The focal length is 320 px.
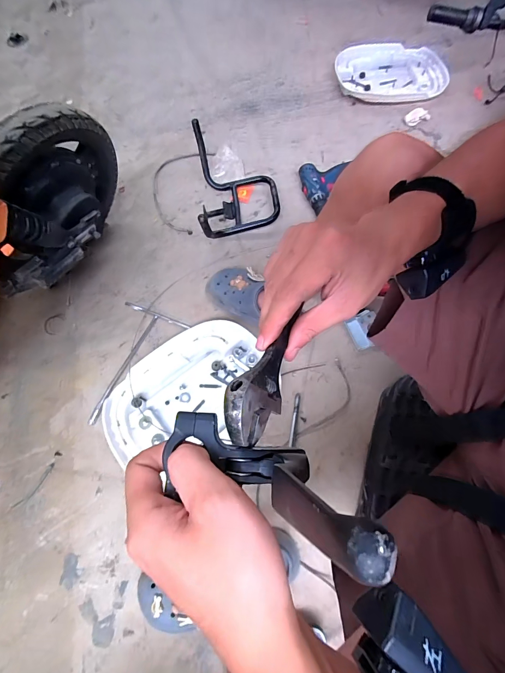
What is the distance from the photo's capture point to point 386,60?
1.130 metres

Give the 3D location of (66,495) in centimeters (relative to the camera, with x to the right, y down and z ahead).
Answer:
(-36.5, 31.2, 63.2)

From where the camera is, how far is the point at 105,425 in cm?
66.0

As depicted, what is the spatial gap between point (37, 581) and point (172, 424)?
1.155 ft

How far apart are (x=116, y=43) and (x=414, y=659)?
66.27 inches

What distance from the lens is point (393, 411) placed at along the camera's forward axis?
0.590 metres

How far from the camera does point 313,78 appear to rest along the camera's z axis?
1269 millimetres

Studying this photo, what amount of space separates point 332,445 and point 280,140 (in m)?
0.907

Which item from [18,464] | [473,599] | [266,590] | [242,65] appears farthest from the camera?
[242,65]

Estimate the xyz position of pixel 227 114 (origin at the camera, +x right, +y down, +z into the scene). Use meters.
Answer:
(-0.081, -0.726, 1.049)

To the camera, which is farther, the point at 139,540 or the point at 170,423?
the point at 170,423

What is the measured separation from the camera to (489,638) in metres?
0.244

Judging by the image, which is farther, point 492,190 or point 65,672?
point 65,672

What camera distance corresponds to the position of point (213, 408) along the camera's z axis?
674 millimetres

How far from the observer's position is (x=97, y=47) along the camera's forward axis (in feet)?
3.680

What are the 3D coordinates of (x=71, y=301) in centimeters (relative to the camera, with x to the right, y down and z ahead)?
(-45.2, -8.8, 80.0)

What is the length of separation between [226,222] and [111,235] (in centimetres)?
32.1

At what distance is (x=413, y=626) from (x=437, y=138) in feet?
4.065

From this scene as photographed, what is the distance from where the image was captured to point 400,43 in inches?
44.90

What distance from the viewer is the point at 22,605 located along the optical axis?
57.0cm

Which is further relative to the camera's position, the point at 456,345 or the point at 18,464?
the point at 18,464

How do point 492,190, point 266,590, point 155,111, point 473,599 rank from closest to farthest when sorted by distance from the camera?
point 266,590 < point 473,599 < point 492,190 < point 155,111

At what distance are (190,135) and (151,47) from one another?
48.5 centimetres
